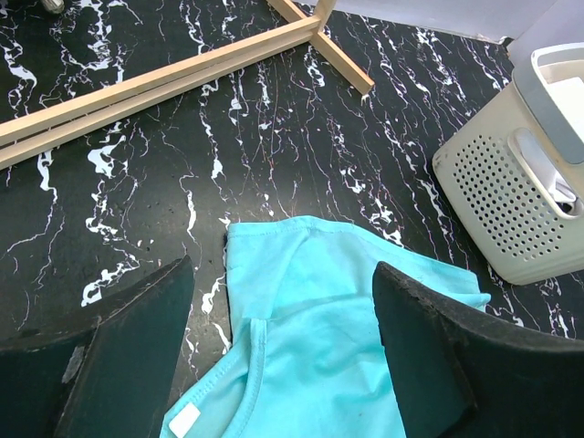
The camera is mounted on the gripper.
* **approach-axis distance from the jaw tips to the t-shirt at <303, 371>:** 2.6 cm
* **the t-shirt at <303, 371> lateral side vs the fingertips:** Right
